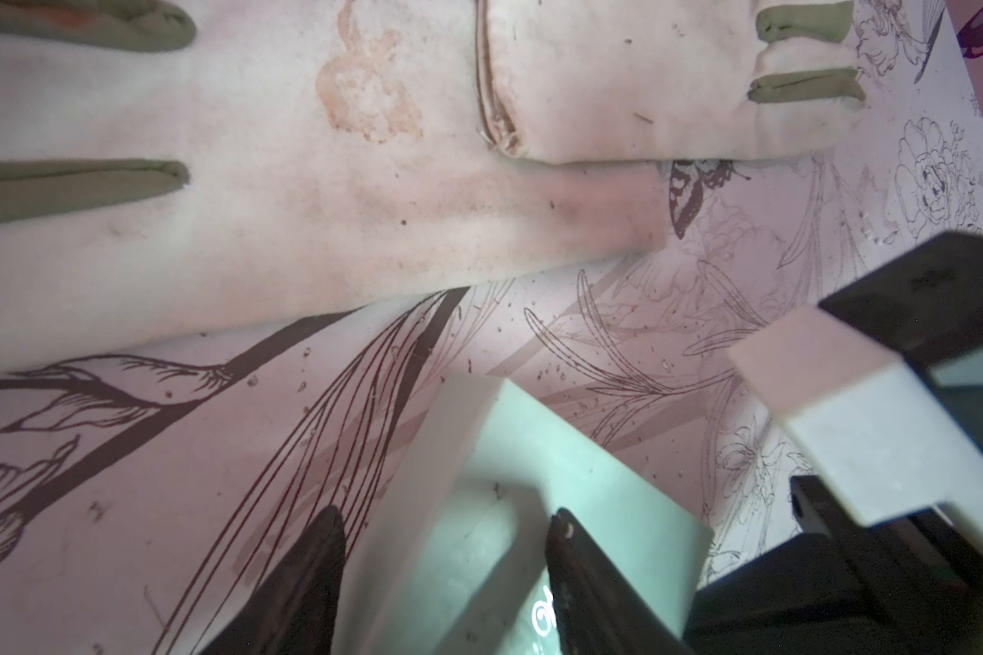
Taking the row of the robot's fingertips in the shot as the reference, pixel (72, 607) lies below it.
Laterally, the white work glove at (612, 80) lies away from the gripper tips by 66 millimeters right.
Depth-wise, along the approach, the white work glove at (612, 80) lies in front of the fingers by 108 millimeters.
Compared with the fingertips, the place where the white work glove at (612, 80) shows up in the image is higher.
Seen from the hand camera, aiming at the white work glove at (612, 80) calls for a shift up.
